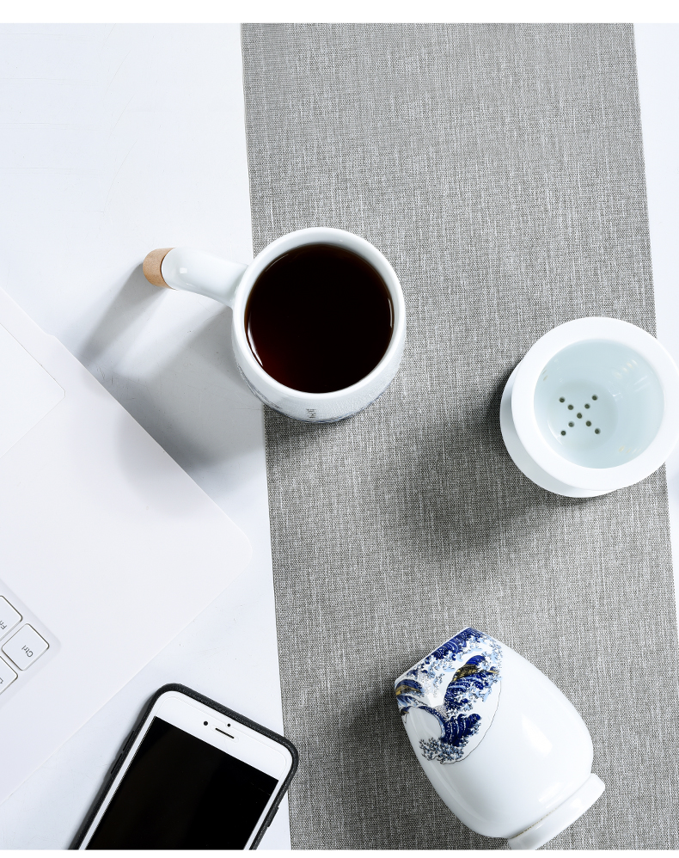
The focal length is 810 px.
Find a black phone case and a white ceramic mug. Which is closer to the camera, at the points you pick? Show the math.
Black phone case: pixel (217, 709), depth ≈ 39.3 cm
White ceramic mug: pixel (236, 297), depth ≈ 31.9 cm
Comparison: 31.9 < 39.3
Closer to the camera: white ceramic mug
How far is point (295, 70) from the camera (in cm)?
40.0
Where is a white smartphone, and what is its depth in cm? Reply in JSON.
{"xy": [190, 780], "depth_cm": 39.6}
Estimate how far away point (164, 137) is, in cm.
40.3
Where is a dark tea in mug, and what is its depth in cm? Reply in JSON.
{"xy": [319, 318], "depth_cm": 34.6}
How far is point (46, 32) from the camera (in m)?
0.401
